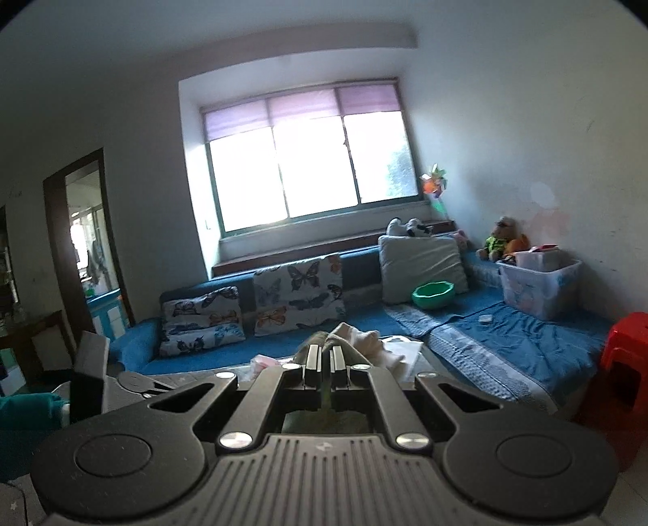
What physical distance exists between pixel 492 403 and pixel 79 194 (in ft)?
14.742

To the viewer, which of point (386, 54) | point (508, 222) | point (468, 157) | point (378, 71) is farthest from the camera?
point (378, 71)

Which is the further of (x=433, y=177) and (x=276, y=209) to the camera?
(x=276, y=209)

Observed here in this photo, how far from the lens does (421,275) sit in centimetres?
194.8

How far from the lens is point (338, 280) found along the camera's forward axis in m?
2.025

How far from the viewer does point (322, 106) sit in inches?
106.03

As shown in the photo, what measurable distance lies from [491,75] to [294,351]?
2070 mm

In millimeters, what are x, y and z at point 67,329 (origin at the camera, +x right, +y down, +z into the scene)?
(-2502, 490, 2117)

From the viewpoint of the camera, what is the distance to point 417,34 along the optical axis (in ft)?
6.244

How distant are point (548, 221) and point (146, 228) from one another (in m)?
2.756

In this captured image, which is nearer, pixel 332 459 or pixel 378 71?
pixel 332 459

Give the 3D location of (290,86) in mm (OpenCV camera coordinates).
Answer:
(-333, -1945, 2569)

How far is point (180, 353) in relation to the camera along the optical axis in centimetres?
176.1

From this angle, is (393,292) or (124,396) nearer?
(124,396)

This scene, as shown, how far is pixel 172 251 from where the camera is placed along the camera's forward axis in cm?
212.5

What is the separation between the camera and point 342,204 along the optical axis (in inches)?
115.04

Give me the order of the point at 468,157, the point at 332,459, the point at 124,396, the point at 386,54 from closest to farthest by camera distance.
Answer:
1. the point at 332,459
2. the point at 124,396
3. the point at 468,157
4. the point at 386,54

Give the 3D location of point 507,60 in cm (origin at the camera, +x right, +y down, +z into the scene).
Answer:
(106.0, -126.3, 113.5)

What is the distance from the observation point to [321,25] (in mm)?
1893

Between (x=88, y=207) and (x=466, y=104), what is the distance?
4817 mm

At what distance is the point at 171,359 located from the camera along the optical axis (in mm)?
1694

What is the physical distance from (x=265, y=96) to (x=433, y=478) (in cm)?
325.5

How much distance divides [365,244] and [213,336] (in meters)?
1.434
